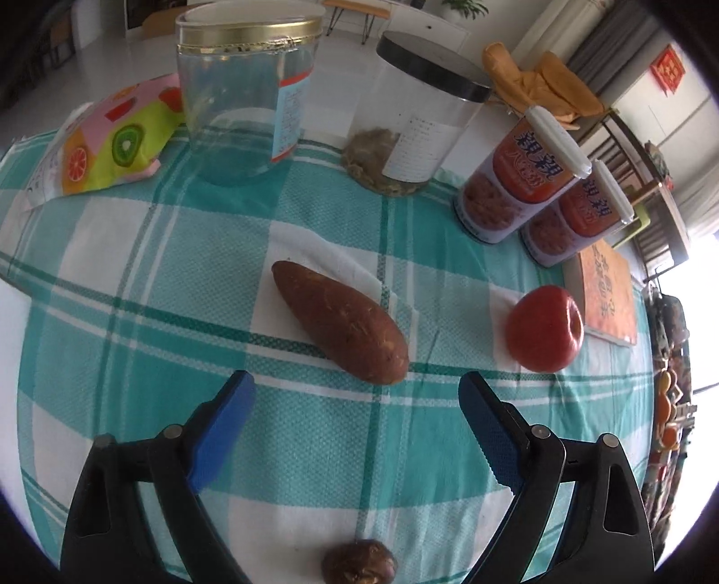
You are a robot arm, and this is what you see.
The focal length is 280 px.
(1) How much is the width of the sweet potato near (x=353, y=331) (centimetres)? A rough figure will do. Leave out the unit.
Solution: 4
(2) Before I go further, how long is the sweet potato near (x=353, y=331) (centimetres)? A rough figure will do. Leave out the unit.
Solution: 9
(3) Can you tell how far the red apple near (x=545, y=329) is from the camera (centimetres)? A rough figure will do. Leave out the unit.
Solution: 16
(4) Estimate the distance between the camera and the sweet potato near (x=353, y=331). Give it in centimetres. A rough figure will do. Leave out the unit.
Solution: 13
